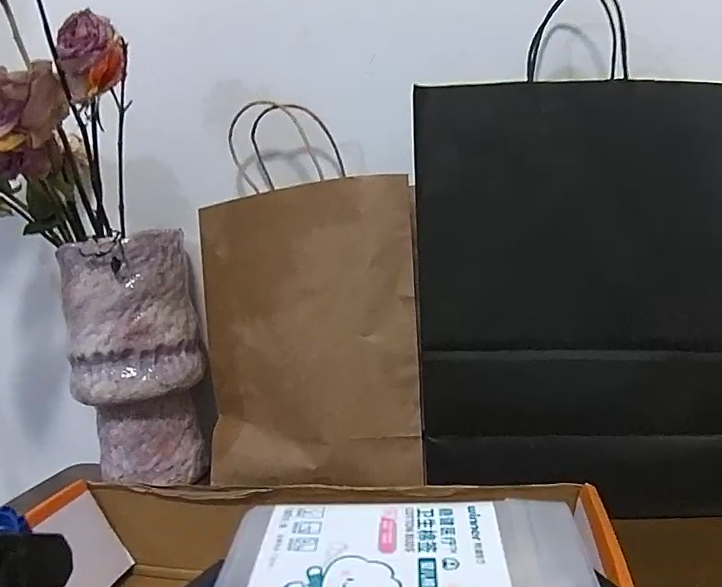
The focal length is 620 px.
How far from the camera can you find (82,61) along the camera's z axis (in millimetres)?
412

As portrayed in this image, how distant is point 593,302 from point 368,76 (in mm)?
294

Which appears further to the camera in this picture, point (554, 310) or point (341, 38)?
point (341, 38)

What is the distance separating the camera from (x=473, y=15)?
52.1 centimetres

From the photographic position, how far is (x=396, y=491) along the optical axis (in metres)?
0.333

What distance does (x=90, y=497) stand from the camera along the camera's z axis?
0.372m

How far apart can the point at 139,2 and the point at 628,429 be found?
0.645m

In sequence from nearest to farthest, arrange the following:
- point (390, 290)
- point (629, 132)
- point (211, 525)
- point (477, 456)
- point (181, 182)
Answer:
1. point (211, 525)
2. point (629, 132)
3. point (477, 456)
4. point (390, 290)
5. point (181, 182)

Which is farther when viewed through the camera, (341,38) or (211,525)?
(341,38)

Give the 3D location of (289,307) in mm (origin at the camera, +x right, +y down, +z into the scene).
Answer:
(-60, 11, 523)

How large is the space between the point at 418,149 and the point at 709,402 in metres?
0.278

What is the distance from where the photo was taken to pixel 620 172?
402mm

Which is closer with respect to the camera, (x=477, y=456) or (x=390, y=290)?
(x=477, y=456)

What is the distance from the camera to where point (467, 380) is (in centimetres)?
43.8

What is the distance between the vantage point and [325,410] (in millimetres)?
506

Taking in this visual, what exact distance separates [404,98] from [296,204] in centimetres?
13.9

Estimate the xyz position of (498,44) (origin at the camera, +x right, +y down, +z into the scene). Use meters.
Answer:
(0.117, -0.230, 0.518)

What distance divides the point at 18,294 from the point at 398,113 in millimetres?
500

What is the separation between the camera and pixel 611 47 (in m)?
0.494

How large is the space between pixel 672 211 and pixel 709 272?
0.049 metres

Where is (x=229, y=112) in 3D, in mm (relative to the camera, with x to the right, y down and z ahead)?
(-130, -184, 591)

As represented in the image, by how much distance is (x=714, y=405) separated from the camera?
0.385m

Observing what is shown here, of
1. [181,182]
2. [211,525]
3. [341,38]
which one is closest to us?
[211,525]
